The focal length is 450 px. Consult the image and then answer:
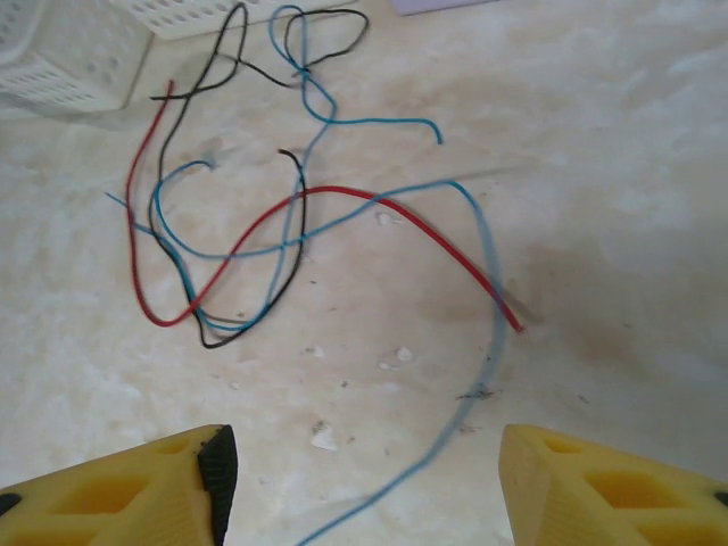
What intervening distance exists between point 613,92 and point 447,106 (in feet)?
0.261

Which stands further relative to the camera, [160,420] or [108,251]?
[108,251]

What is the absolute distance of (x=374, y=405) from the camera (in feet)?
0.694

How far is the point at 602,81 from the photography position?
0.684 ft

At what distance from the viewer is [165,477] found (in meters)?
0.068

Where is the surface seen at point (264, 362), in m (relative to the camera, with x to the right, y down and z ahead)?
(-0.055, 0.046, 0.245)

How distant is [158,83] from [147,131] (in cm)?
4.6

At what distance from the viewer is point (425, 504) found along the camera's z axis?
18.9 cm

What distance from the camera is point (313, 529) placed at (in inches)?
8.16

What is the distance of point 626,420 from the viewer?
16.8 cm

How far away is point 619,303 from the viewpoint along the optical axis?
0.180 meters

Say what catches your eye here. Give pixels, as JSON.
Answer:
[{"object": "blue cable", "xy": [501, 331]}]

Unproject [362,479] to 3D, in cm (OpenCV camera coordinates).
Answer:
(-0.1, 9.2, 20.4)

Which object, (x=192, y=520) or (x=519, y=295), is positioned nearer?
(x=192, y=520)

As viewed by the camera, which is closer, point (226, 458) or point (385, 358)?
point (226, 458)

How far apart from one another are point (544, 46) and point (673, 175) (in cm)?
9.5

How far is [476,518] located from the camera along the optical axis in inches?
7.08

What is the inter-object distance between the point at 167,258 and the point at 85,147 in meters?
0.176
